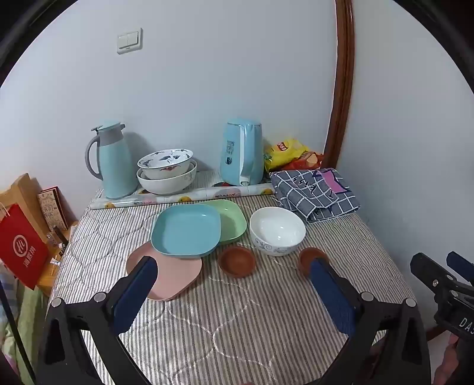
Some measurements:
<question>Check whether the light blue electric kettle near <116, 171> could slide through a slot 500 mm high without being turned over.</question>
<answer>Yes</answer>
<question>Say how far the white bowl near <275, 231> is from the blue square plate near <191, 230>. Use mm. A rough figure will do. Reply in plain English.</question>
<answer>Taking depth into account, the white bowl near <275, 231> and the blue square plate near <191, 230> are 193 mm apart.</answer>
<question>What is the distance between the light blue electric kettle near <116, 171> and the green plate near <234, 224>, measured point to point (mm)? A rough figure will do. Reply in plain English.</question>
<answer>The 3D distance between the light blue electric kettle near <116, 171> and the green plate near <234, 224> comes to 397 mm.</answer>
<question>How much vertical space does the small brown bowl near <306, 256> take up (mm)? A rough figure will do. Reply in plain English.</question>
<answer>In this pose, the height of the small brown bowl near <306, 256> is 29 mm.</answer>
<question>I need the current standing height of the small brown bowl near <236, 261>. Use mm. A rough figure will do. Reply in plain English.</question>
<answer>As it sits, the small brown bowl near <236, 261> is 28 mm tall.</answer>
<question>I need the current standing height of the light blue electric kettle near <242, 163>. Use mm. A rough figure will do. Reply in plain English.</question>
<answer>The light blue electric kettle near <242, 163> stands 208 mm high.</answer>
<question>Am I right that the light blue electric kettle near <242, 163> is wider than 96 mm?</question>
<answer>Yes</answer>
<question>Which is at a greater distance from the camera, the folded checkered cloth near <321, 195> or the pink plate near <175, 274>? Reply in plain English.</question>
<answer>Comparing the pink plate near <175, 274> and the folded checkered cloth near <321, 195>, the more distant object is the folded checkered cloth.</answer>
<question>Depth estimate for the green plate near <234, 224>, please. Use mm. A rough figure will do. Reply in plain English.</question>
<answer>In camera coordinates, the green plate near <234, 224> has a depth of 454 mm.</answer>
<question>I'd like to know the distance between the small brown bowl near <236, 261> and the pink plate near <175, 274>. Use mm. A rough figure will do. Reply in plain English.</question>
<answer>The small brown bowl near <236, 261> and the pink plate near <175, 274> are 125 mm apart.</answer>
